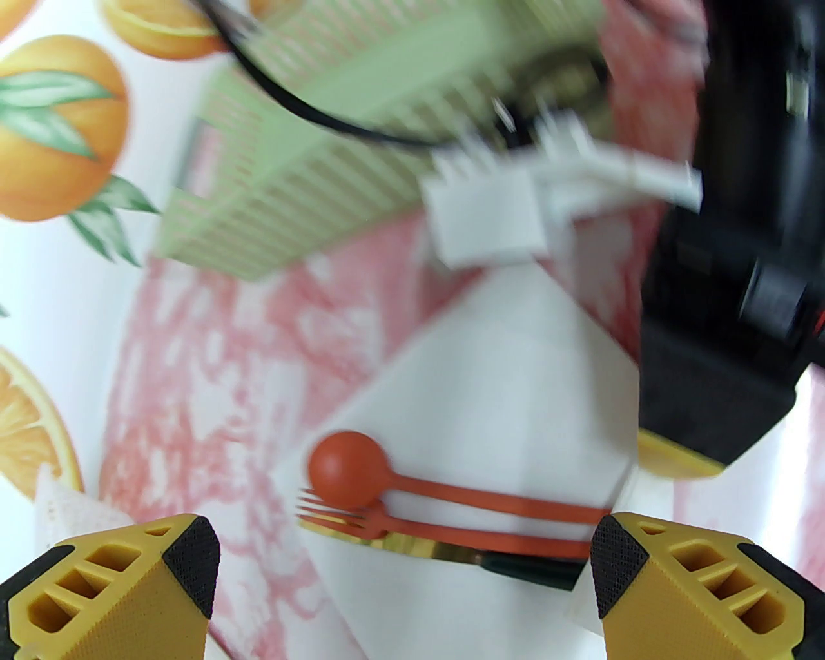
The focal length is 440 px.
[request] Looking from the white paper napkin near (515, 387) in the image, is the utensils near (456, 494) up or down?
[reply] down
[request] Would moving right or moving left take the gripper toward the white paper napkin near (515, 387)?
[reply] right
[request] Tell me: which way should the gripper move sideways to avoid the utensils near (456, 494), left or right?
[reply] left
